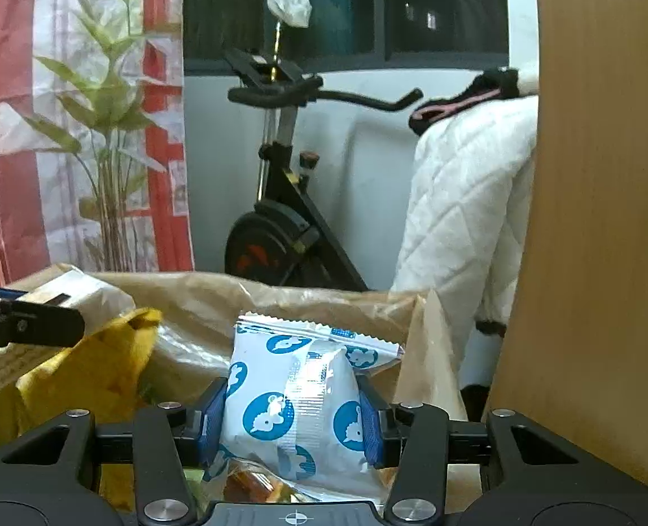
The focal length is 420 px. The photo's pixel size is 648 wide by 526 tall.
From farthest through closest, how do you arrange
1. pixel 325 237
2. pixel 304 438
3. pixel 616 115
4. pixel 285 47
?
pixel 285 47 > pixel 325 237 > pixel 616 115 > pixel 304 438

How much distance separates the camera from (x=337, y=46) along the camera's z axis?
1602 mm

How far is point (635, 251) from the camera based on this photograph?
0.367 m

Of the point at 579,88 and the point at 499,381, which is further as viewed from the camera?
the point at 499,381

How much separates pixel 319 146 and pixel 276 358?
1.540m

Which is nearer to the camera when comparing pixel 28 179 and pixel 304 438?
pixel 304 438

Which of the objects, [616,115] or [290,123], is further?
[290,123]

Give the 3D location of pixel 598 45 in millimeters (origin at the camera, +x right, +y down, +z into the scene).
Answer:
(296, -234, 337)

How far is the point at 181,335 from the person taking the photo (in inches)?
11.81

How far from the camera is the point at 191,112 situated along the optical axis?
1.461 meters

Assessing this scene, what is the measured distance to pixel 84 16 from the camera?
30.77 inches

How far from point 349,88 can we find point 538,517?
1.476 meters

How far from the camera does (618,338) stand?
0.394 meters

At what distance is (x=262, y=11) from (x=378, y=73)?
838 mm

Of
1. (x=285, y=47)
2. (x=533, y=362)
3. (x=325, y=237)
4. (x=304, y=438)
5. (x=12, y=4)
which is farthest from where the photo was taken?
(x=285, y=47)

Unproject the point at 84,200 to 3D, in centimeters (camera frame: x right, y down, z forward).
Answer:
(-58.9, -16.4, 92.3)

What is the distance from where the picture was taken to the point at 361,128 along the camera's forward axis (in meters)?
1.423

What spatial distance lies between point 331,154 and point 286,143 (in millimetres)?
345

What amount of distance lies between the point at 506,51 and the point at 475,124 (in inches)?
26.83

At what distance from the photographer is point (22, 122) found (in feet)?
2.482

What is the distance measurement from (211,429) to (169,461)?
2.7 centimetres

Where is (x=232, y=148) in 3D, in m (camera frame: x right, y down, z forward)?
(-0.362, -0.465, 1.643)

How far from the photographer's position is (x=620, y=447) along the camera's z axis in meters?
0.402
